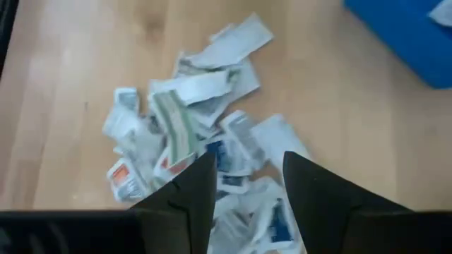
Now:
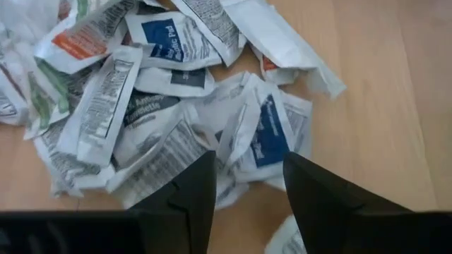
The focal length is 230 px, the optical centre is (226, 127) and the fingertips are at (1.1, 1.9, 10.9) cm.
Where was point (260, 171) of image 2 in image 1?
[273, 243]
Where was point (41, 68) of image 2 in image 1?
[156, 179]
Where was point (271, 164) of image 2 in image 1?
[281, 241]
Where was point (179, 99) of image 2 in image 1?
[227, 194]
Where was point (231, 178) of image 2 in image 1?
[253, 247]
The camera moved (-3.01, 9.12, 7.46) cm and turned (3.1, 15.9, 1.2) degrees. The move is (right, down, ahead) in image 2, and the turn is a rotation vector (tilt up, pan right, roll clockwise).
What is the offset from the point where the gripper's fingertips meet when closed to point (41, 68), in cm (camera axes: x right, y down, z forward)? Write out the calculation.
In image 1: (156, 179)
Lens distortion: small
Corrected for the turn = (156, 179) rotated by (-3.1, -15.9, -1.2) degrees = (77, 203)
Shift in y = 203 - 68 = 135 px
Pixels from centre = 203 - 127 = 76 px
Depth = (focal length * move down - pixels from centre * move ahead) / shift = (230 * 9.12 - 76 * 7.46) / 135 = (2097.6 - 566.96) / 135 = 1530.64 / 135 = 11.3 cm
Right of the camera: about -9.3 cm
Down from the camera: about -2.9 cm
Offset = (right, down, depth) - fingertips = (-9.3, -2.9, 11.3) - (1.1, 1.9, 10.9) = (-10.4, -4.8, 0.4) cm
Between the fingers? no
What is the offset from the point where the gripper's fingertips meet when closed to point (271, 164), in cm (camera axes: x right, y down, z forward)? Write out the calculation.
In image 1: (281, 241)
Lens distortion: small
Corrected for the turn = (281, 241) rotated by (-3.1, -15.9, -1.2) degrees = (219, 253)
Shift in y = 253 - 164 = 89 px
Pixels from centre = 253 - 127 = 126 px
Depth = (focal length * move down - pixels from centre * move ahead) / shift = (230 * 9.12 - 126 * 7.46) / 89 = (2097.6 - 939.96) / 89 = 1157.64 / 89 = 13.0 cm
Right of the camera = (x - centre x) * depth / focal length = (271 - 226) * 13.0 / 230 = 2.5 cm
Down from the camera = (y - centre y) * depth / focal length = (164 - 127) * 13.0 / 230 = 2.1 cm
Offset = (right, down, depth) - fingertips = (2.5, 2.1, 13.0) - (1.1, 1.9, 10.9) = (1.4, 0.2, 2.1) cm
Between the fingers? no
